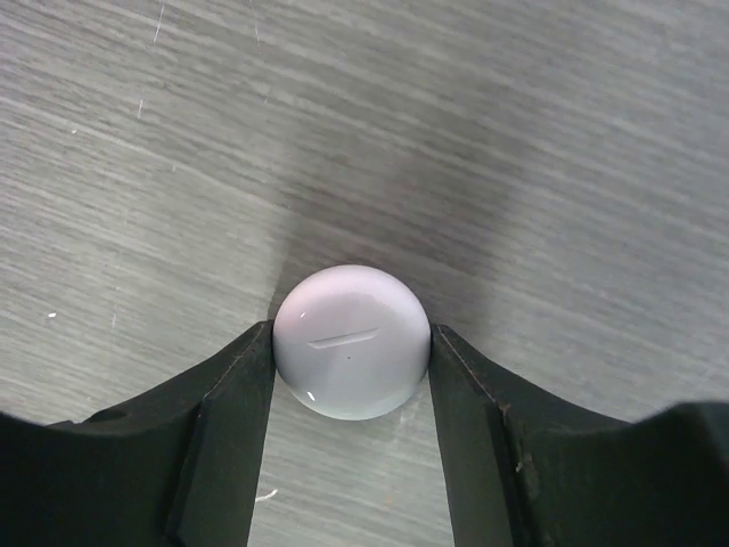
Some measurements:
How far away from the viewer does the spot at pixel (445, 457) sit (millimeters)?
122 mm
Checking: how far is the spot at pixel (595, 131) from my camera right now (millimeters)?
132 mm
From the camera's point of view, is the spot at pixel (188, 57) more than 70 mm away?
Yes
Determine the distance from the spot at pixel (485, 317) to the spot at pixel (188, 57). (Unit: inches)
4.9 in
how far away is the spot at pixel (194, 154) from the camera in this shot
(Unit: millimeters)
140 mm
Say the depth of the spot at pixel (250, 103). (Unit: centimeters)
13.6 cm
